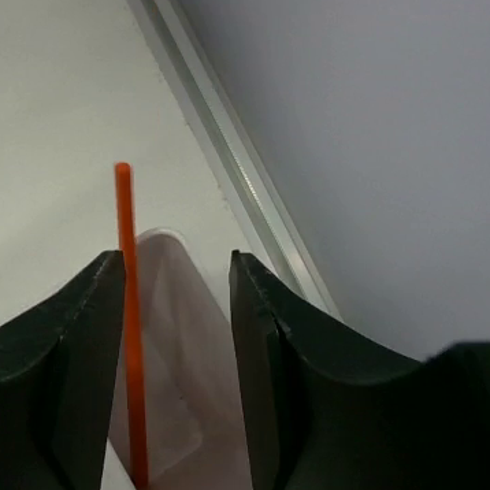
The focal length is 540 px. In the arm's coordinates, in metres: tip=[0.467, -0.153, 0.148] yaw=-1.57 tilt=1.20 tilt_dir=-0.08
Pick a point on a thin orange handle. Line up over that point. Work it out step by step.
Thin orange handle: pixel (138, 449)
Where the gripper would land: (120, 317)
Offset right in the image: about 0.010 m
Offset up in the image: about -0.064 m
Image right, in the arm's axes = (cos(yaw), sin(yaw)) = (cos(-1.57), sin(-1.57)) = (0.001, -1.000)
Image up, in the arm's axes = (-sin(yaw), cos(yaw)) = (1.000, 0.001)
Move = offset right * image right + offset up * image up = 0.010 * (0.001, -1.000) + (-0.064) * (1.000, 0.001) = (-0.064, -0.010) m
New position = tip + move = (0.467, -0.153) + (-0.064, -0.010) = (0.403, -0.163) m
Length of the move = sqrt((-0.064)^2 + (-0.010)^2) = 0.065 m
Already lined up (within 0.02 m)? 0.065 >= 0.02, so no
